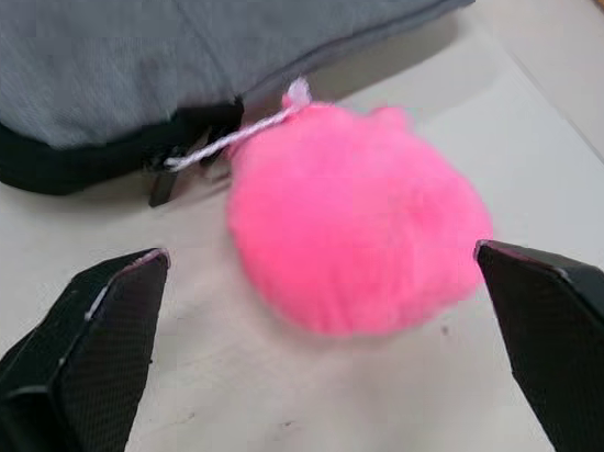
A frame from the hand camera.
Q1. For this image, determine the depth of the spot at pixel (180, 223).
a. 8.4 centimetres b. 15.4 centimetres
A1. b

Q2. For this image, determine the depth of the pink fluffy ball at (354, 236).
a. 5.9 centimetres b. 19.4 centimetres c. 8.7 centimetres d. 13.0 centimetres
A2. d

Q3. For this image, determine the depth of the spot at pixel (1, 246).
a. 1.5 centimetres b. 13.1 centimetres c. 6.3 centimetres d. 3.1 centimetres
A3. b

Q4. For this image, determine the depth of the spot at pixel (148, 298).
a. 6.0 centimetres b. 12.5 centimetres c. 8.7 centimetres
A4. c

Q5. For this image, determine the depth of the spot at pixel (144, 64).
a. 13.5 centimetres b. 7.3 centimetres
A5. a

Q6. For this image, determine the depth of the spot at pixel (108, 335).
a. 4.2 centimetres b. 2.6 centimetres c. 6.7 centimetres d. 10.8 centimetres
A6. c

